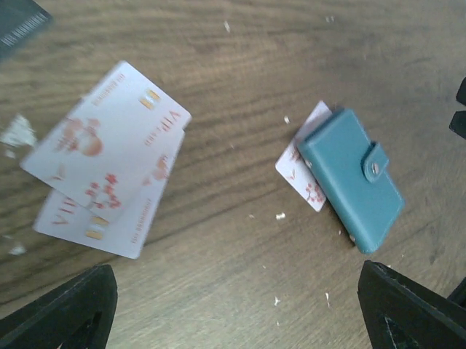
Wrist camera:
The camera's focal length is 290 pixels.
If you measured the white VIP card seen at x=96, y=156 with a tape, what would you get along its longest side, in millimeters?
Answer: 86 millimeters
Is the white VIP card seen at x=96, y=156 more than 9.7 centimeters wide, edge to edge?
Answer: no
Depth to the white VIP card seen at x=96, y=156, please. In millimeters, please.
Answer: 160 millimeters
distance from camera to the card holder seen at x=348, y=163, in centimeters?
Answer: 22.9 centimeters
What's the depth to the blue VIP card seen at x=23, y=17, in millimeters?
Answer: 156 millimeters
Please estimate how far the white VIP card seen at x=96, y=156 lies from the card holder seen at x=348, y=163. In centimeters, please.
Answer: 18.3 centimeters
